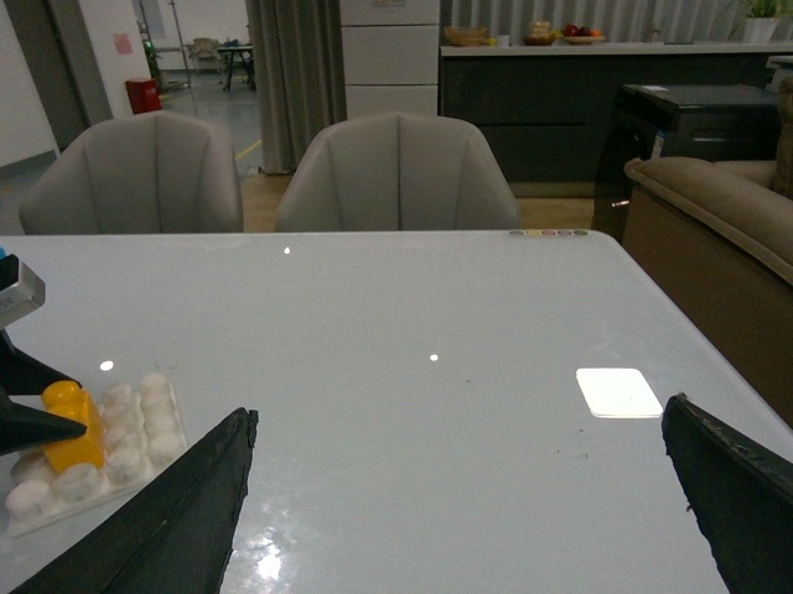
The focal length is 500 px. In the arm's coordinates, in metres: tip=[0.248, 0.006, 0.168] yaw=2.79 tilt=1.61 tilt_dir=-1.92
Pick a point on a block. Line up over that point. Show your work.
Block: pixel (91, 442)
Where the gripper would land: below the image
Gap right in the image ~ -0.261 m
Gap up in the image ~ 0.216 m
Image right, in the arm's axes = (cos(yaw), sin(yaw)) = (cos(2.79), sin(2.79)) = (-0.939, 0.344)
Image up, in the arm's axes = (-sin(yaw), cos(yaw)) = (-0.344, -0.939)
Move = gap right * image right + gap up * image up = -0.261 * (-0.939, 0.344) + 0.216 * (-0.344, -0.939) = (0.171, -0.293) m
Target = tip + move = (0.248, 0.006) + (0.171, -0.293) = (0.419, -0.287) m
Distance to move = sqrt(0.171**2 + (-0.293)**2) = 0.339 m
Already lined up (within 0.02 m)? 0.339 >= 0.02, so no
